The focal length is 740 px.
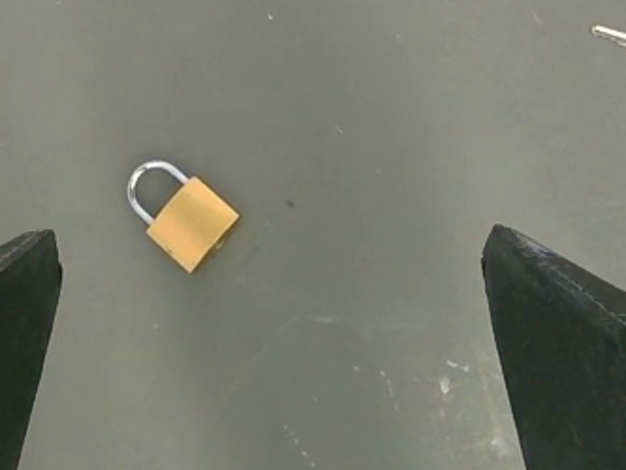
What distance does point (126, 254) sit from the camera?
366 millimetres

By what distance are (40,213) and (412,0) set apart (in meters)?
0.22

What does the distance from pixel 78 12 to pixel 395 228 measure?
20.3 centimetres

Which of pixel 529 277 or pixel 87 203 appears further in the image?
pixel 87 203

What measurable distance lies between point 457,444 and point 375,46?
0.19 metres

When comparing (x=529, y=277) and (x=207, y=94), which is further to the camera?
(x=207, y=94)

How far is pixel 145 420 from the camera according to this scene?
36.0 cm

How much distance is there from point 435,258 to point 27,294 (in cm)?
24.4

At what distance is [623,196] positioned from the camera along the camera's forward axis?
0.34 metres

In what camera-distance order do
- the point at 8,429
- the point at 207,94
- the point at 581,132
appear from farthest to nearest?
1. the point at 207,94
2. the point at 581,132
3. the point at 8,429

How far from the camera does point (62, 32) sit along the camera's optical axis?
1.240 feet

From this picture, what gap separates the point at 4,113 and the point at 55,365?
13.5 cm

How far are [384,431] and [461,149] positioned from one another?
0.14 meters

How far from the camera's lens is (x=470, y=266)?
13.65 inches

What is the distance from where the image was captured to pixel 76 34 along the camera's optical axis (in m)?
0.38

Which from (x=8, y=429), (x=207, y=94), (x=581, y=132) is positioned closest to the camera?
(x=8, y=429)

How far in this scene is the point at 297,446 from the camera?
351 mm

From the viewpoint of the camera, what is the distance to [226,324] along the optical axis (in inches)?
14.11

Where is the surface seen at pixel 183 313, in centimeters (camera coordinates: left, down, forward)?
(6.4, 3.7, 36.1)

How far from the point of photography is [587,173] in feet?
1.12

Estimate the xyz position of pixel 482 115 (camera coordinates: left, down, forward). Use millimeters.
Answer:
(-80, -57, 350)

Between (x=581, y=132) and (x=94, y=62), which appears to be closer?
(x=581, y=132)

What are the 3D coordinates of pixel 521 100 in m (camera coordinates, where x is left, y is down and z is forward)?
(-0.098, -0.064, 0.348)
